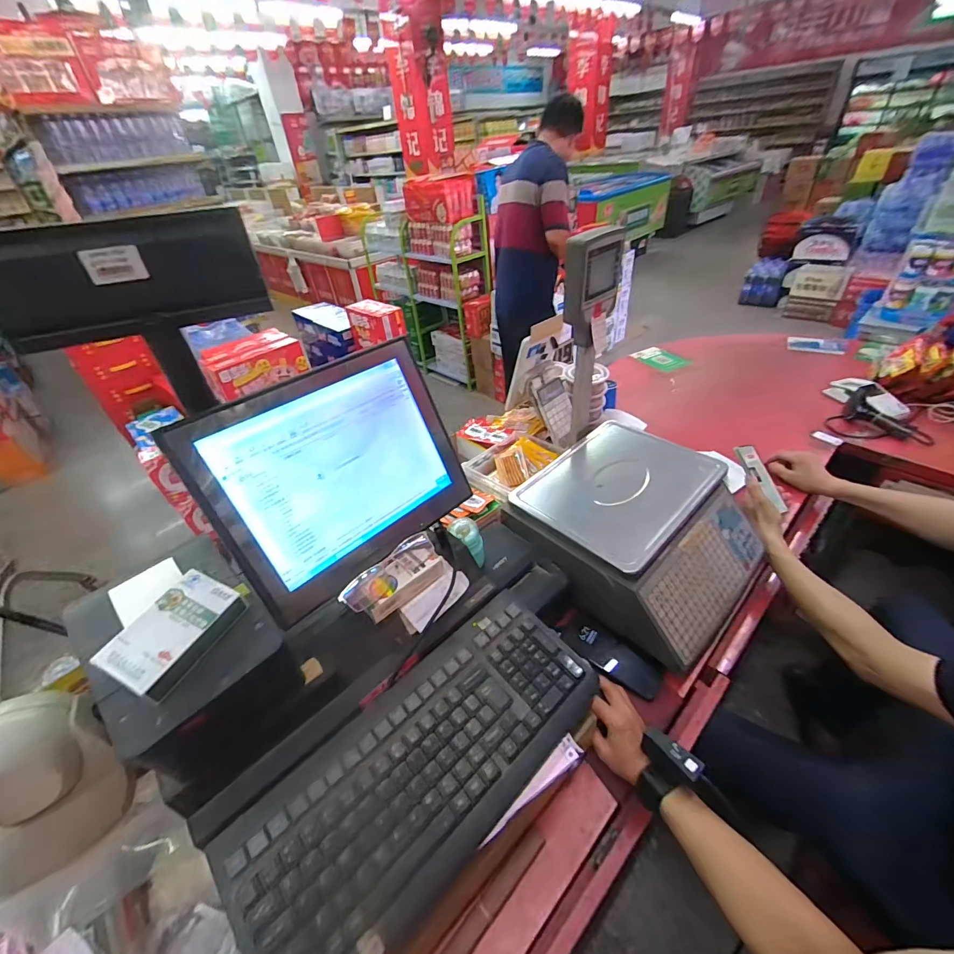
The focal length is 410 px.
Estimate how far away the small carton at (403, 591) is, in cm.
50.9
